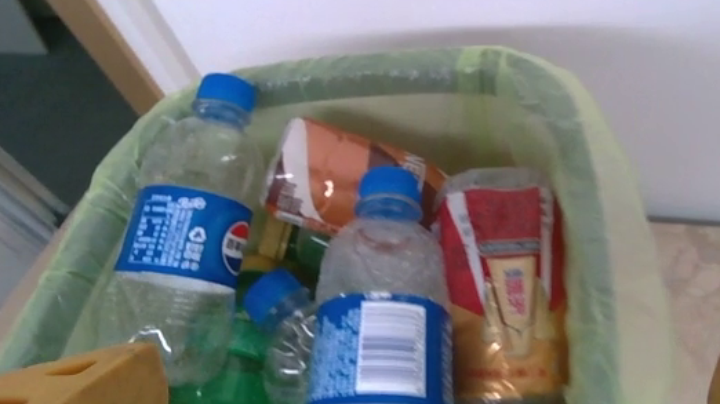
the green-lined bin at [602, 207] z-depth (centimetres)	21.6
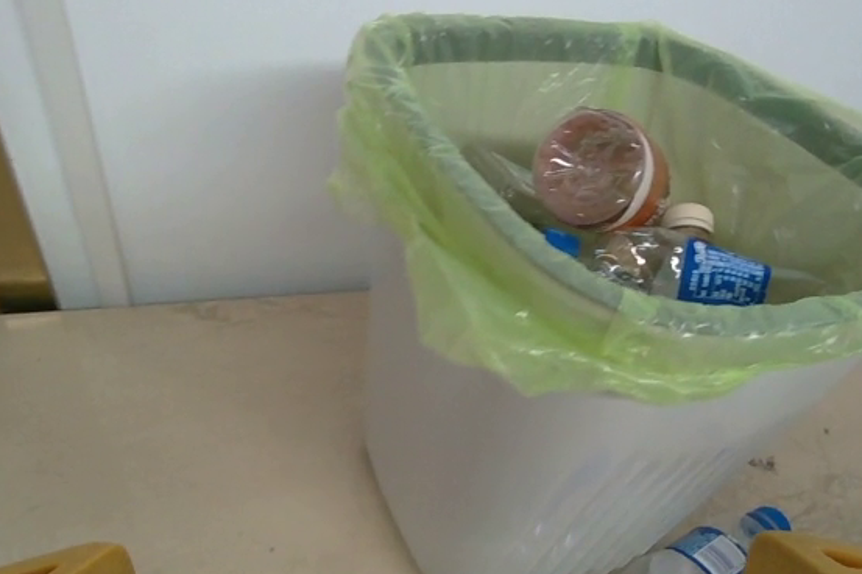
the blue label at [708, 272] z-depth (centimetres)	29.9
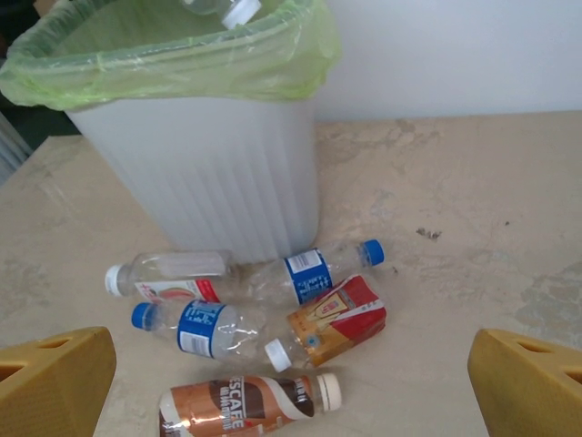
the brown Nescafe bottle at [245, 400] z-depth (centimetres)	31.3
